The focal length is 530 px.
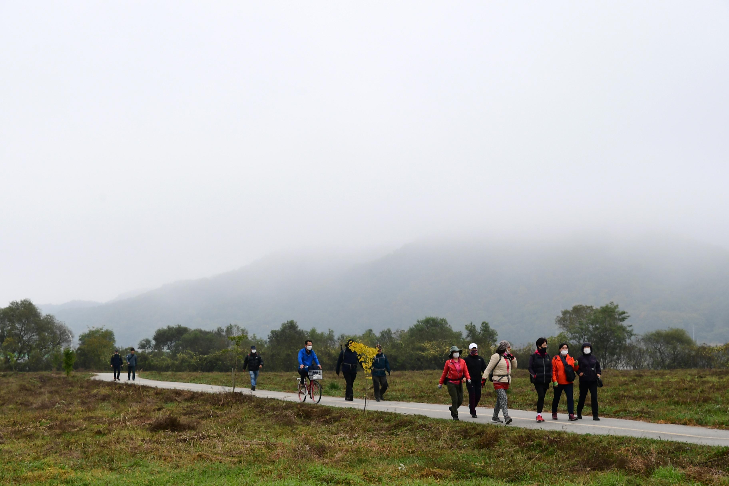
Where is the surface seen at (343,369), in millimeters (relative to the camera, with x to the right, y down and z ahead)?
(-844, 4983, 20656)

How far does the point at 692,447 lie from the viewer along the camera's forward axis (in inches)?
424

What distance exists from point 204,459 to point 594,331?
70578mm

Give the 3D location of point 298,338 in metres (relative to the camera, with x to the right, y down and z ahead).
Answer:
(-9.42, 13.70, 75.44)

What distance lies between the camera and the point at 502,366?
14.6 m

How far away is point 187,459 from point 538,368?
939cm

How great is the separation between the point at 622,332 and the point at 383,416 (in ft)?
218

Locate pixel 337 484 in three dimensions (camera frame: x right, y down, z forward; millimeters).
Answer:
(-503, 4447, 9695)

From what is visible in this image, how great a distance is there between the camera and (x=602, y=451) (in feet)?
35.9

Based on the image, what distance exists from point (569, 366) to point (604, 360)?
207ft

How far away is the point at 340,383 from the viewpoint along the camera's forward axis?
97.6 feet

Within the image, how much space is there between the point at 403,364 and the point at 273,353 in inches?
710

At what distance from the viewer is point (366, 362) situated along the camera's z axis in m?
17.2

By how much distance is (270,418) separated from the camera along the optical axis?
17281 millimetres

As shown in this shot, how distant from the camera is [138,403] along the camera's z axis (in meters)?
22.4

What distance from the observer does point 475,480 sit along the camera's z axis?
9883 mm

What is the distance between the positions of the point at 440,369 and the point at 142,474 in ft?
143

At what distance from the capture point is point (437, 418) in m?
15.6

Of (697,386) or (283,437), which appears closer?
(283,437)

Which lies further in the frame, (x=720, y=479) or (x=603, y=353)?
(x=603, y=353)

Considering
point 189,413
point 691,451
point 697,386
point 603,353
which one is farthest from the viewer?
point 603,353

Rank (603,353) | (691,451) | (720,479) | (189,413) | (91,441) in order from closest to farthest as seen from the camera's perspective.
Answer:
(720,479)
(691,451)
(91,441)
(189,413)
(603,353)

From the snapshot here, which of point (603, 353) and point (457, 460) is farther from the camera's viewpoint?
point (603, 353)
